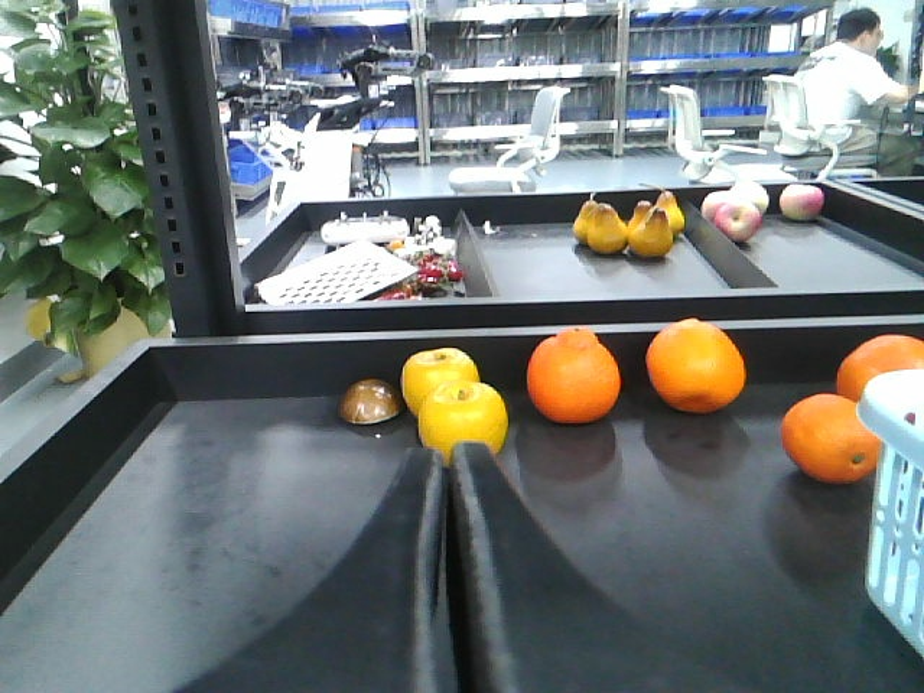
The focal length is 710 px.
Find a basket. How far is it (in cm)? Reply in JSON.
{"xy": [890, 407], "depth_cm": 44.9}
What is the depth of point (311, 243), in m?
1.505
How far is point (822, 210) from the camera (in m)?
1.588
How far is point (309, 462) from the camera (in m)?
0.707
